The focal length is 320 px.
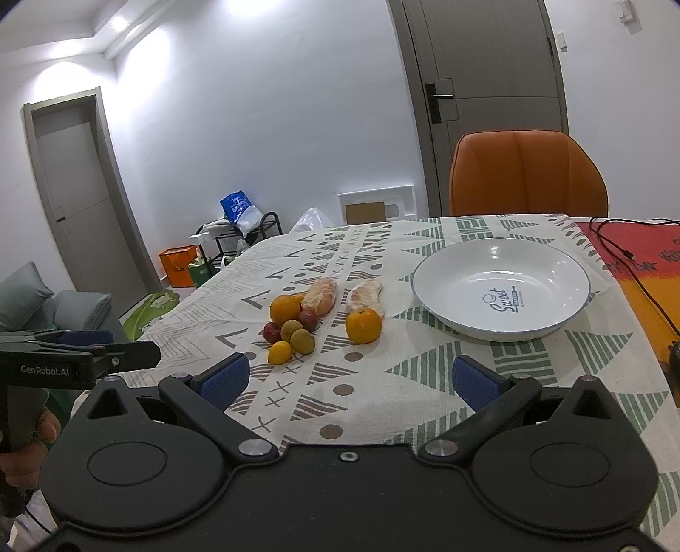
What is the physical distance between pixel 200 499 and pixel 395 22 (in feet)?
6.333

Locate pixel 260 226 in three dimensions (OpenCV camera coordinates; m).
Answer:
(-0.564, -0.342, 1.940)

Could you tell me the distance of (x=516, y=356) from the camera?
0.262 metres

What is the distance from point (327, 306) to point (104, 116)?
282.7 centimetres

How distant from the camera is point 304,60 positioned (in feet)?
5.006

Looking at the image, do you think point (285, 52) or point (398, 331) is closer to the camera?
point (398, 331)

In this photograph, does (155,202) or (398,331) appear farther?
(155,202)

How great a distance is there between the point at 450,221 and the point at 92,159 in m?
2.841

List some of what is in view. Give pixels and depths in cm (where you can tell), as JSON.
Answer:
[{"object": "peeled segment", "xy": [366, 293], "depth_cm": 39.3}, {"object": "white bowl", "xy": [548, 325]}, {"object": "black cable", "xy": [649, 295]}, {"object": "table", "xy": [425, 382], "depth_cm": 26.2}]

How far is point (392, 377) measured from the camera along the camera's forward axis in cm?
27.7

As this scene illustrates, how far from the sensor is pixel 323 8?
4.361ft

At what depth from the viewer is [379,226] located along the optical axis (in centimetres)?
64.4

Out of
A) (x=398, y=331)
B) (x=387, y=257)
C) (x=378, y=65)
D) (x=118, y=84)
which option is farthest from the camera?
(x=118, y=84)

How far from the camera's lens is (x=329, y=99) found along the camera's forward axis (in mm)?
1624

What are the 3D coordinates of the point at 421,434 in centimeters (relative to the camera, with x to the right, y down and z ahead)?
(5.4, 11.6, 21.5)

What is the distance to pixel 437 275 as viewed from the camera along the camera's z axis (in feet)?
1.242

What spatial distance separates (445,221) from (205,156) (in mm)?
2032

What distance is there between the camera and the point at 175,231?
241.4cm
